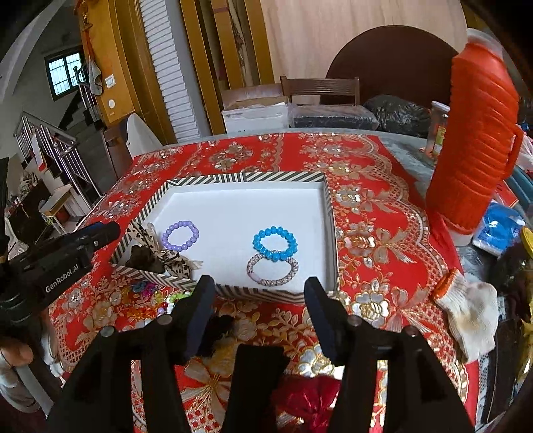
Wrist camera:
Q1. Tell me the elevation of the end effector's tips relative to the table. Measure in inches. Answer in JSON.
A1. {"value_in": 4.2}

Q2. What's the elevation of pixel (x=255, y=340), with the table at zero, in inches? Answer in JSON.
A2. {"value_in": 0.0}

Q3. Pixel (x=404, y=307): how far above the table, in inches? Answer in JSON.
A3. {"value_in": 0.0}

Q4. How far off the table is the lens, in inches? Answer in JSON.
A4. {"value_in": 8.8}

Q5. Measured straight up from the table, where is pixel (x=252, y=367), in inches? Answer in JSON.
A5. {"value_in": 1.1}

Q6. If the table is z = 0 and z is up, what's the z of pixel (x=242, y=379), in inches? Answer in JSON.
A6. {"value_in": 1.2}

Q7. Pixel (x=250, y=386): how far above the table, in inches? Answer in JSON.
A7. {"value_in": 1.2}

